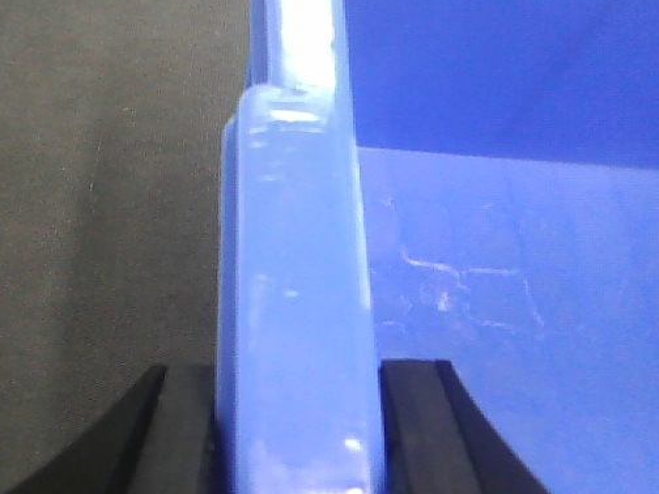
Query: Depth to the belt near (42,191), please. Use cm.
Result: 49.2 cm, roughly.
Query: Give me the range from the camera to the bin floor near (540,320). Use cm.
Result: It's about 31.1 cm away.
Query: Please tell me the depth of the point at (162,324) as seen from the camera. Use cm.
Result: Depth: 45.5 cm.
